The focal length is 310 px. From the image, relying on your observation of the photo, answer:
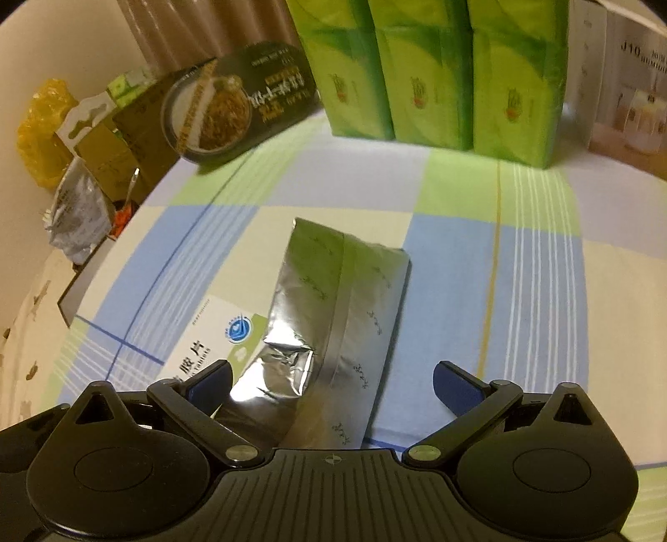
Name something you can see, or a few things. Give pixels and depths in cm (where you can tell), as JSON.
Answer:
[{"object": "pouch", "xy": [342, 308]}, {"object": "medicine box", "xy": [209, 345], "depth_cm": 21.8}]

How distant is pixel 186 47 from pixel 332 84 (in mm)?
1447

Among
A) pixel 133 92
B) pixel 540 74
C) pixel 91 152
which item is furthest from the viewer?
pixel 133 92

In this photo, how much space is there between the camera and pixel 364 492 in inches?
1.85

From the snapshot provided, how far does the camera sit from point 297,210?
27.5 centimetres

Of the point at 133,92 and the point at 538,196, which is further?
the point at 133,92

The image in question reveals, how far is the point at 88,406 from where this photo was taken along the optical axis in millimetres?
61

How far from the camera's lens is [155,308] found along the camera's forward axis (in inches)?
9.96

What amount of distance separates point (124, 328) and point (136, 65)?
5.608 ft

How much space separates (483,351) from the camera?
170mm

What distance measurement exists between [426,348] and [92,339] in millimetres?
319

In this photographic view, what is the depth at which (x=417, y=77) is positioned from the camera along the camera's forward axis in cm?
22.7

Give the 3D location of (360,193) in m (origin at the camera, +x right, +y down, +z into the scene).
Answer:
(0.025, -0.085, 0.268)

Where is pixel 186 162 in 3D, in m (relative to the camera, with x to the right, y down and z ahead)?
(-0.213, -0.185, 0.395)

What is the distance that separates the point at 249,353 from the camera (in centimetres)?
17.5

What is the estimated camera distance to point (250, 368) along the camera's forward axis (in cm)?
13.2

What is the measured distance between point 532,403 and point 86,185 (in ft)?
3.622

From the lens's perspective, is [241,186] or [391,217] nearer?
[391,217]
